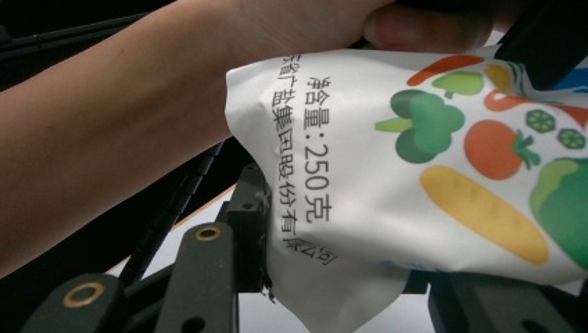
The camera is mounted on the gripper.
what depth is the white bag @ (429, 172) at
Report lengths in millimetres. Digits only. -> 60
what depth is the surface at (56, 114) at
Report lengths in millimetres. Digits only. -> 107
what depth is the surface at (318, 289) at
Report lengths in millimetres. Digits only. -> 78
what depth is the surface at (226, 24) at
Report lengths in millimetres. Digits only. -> 103
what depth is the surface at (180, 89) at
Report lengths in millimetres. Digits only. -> 112
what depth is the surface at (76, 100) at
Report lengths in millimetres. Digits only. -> 108
